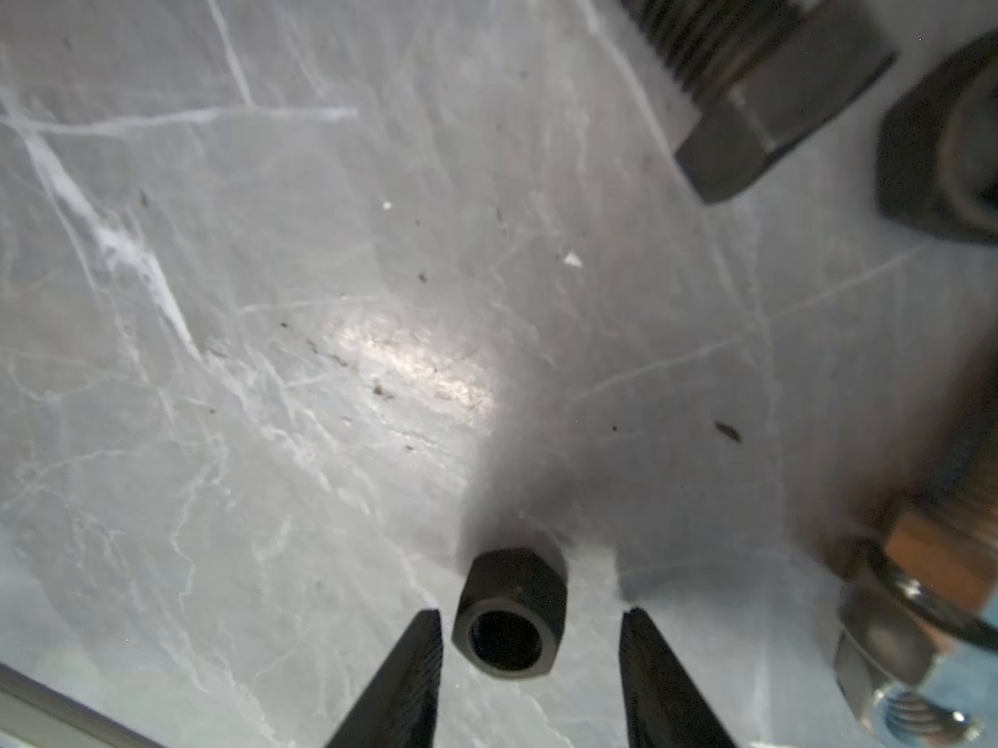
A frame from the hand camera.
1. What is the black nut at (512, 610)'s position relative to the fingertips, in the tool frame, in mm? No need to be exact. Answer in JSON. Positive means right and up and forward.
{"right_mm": -3, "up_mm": 7, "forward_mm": 0}
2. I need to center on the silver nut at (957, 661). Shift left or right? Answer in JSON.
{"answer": "right"}
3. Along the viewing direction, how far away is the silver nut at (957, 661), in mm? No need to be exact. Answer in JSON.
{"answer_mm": 69}
